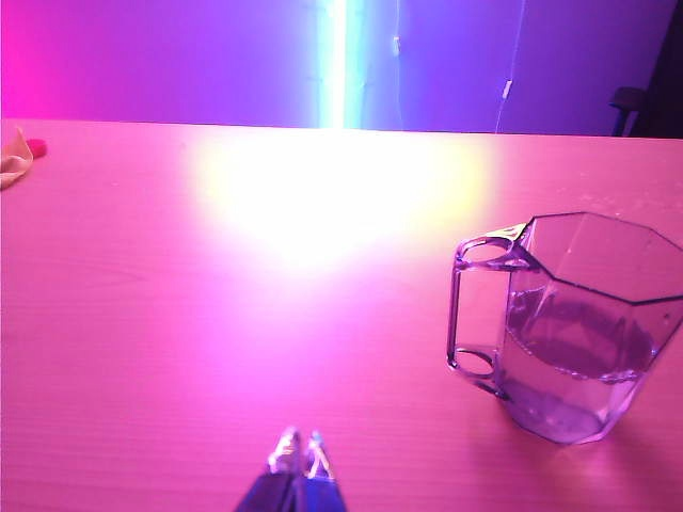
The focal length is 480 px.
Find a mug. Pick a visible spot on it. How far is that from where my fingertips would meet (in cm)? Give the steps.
Where the fingertips would meet: at (303, 451), depth ≈ 9.5 cm
Mug: at (593, 309), depth ≈ 20.7 cm
Ahead = object depth − fingertip depth = 20.7 − 9.5 = 11.2 cm
Right of the fingertips ≈ 11.3 cm
Down from the fingertips ≈ -1.6 cm
Distance = √(ahead² + right² + down²) = √(11.2² + 11.3² + (-1.6)²) = 16.0 cm
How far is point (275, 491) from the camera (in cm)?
8.0
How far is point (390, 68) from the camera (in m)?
1.66
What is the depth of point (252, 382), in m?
0.29
